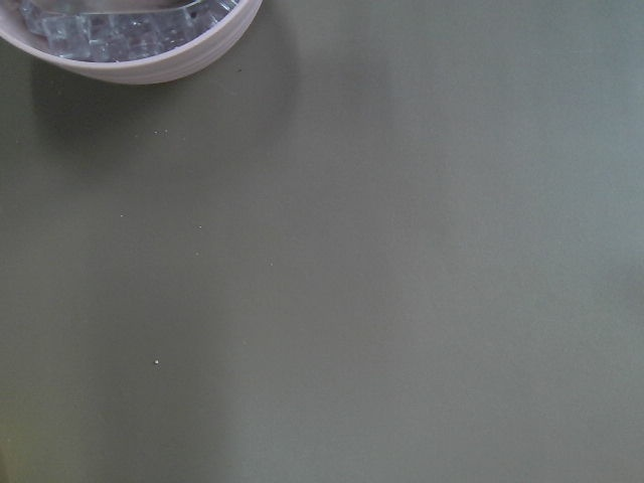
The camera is 34.9 cm above the table.
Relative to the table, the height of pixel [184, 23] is 5.5 cm.
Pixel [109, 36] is 5.3 cm above the table.
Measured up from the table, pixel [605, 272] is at 0.0 cm.
